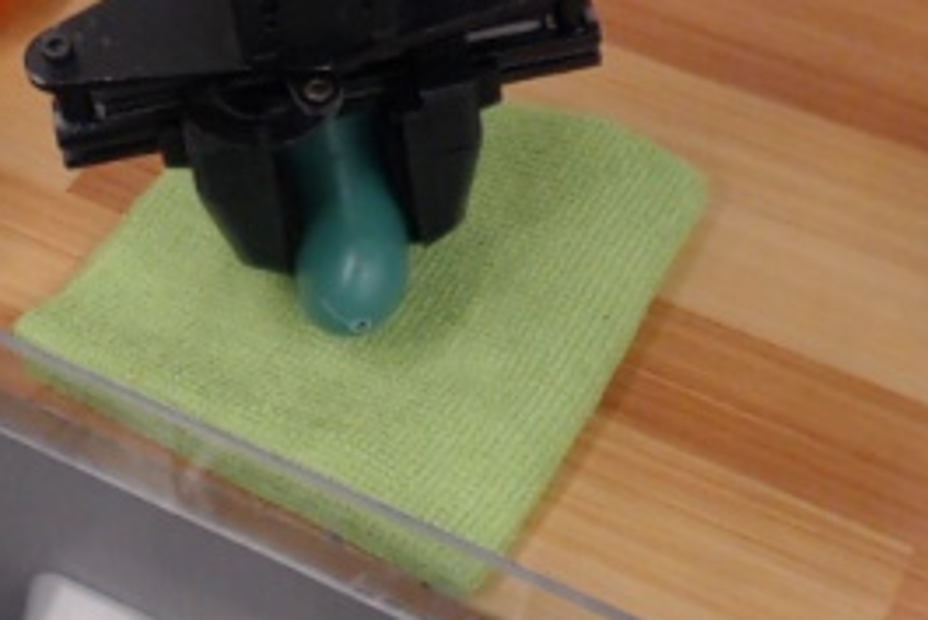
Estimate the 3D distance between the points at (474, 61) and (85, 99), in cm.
7.0
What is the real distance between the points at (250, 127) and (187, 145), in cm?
1.2
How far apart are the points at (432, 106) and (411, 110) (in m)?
0.006
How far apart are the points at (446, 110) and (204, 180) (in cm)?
4.6
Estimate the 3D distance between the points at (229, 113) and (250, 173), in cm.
1.4
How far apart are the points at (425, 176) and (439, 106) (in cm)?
2.3
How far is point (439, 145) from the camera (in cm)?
39.3
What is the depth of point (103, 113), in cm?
38.6
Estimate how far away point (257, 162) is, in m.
0.386
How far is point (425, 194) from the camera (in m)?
0.406
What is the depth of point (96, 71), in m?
0.369
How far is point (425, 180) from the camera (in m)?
0.402
